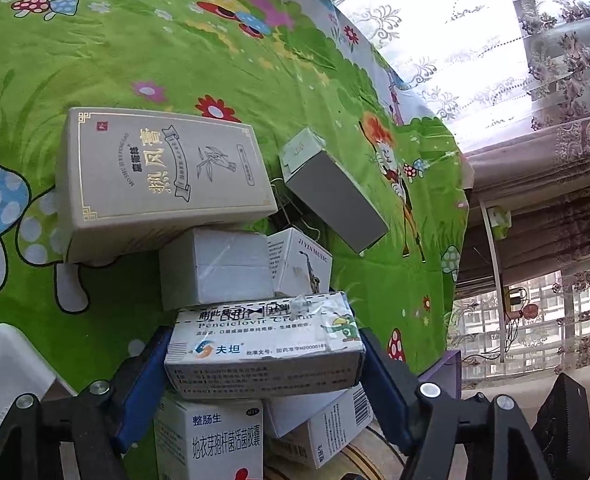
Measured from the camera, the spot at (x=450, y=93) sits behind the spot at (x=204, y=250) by 59cm.
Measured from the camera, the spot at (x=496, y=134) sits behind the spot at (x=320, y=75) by 48cm.
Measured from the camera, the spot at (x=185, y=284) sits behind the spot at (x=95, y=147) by 4cm.
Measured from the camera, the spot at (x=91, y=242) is 8cm away.
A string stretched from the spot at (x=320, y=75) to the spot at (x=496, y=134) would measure 89cm.
